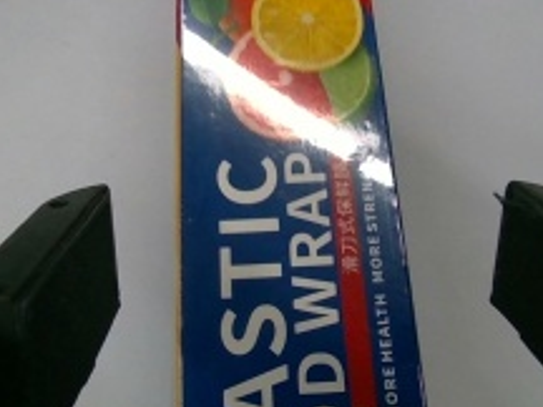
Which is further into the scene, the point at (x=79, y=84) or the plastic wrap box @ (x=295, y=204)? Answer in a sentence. That's the point at (x=79, y=84).
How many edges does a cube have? 12 edges
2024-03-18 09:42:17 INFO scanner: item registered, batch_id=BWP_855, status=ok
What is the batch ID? BWP_855
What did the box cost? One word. Unknown
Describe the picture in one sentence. A blue plastic wrap box with citrus fruit printed on it lies on a pale surface between two black gripper fingers.
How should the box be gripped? Gently by its long sides, without crushing it.
